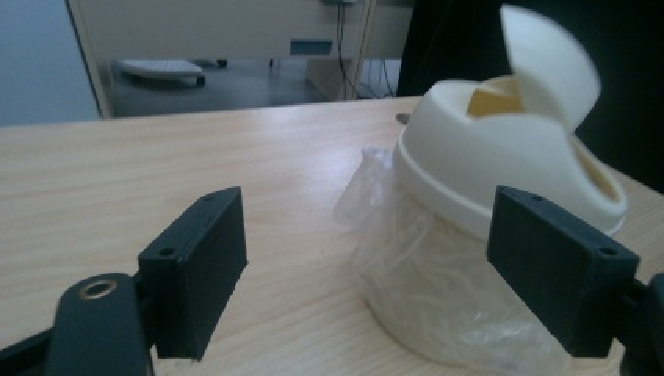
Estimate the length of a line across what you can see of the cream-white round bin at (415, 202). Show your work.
Physical span: about 21.3 cm
Edge pixels: (423, 354), (555, 25)
Span in pixels = sqrt((555 - 423)^2 + (354 - 25)^2) = 354 px
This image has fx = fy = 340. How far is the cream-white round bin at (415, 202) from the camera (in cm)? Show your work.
Distance from the camera = focal length * physical span / span in pixels = 340 * 21.3 / 354 = 20.5 cm
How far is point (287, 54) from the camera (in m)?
1.562
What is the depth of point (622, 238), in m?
0.403
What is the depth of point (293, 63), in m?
2.458
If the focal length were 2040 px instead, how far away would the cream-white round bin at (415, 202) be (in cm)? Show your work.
Distance from the camera = focal length * physical span / span in pixels = 2040 * 21.3 / 354 = 122.7 cm
